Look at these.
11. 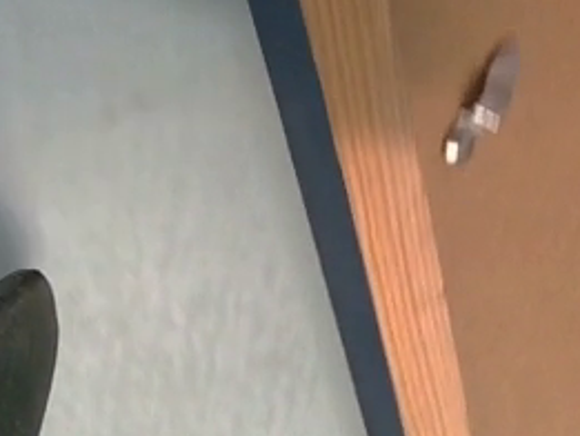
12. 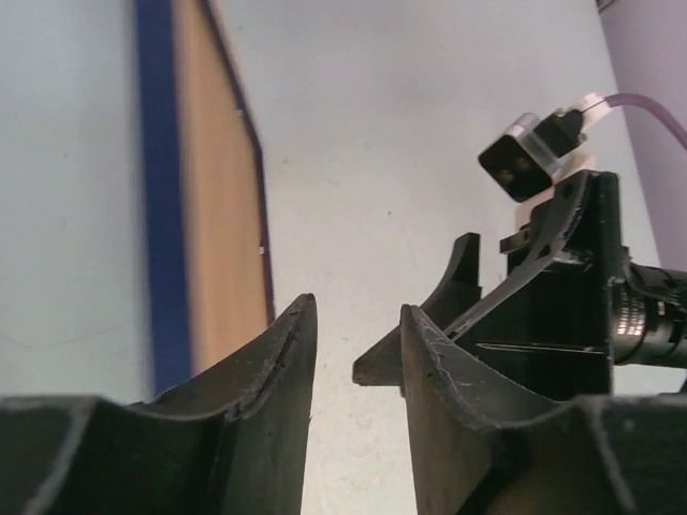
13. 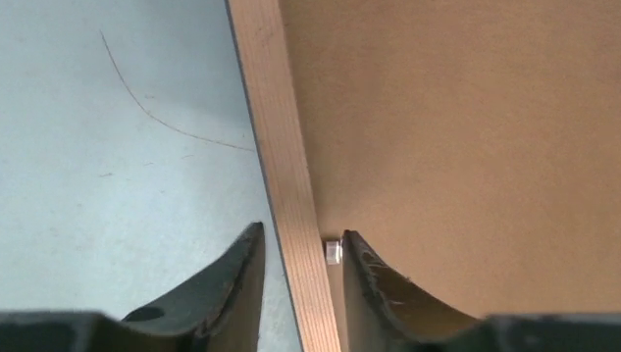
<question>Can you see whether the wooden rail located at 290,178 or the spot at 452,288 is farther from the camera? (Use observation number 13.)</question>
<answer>spot at 452,288</answer>
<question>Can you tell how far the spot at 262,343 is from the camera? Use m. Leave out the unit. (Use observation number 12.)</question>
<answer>0.103</answer>
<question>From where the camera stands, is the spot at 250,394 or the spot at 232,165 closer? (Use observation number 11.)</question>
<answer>spot at 232,165</answer>
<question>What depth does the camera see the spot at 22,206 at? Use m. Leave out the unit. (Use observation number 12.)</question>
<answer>0.437</answer>
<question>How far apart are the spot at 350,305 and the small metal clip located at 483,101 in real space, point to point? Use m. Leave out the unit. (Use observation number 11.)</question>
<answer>0.046</answer>
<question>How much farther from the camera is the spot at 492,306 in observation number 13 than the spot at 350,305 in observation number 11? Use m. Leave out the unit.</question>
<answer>0.040</answer>
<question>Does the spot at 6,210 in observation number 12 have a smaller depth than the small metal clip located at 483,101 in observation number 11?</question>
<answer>No</answer>
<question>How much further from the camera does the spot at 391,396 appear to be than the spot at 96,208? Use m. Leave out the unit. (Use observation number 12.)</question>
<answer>0.079</answer>
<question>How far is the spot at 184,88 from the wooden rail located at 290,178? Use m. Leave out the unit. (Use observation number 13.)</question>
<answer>0.063</answer>
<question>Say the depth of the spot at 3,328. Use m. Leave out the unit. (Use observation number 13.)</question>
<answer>0.033</answer>
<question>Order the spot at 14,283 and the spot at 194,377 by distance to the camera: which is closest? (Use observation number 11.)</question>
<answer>spot at 14,283</answer>
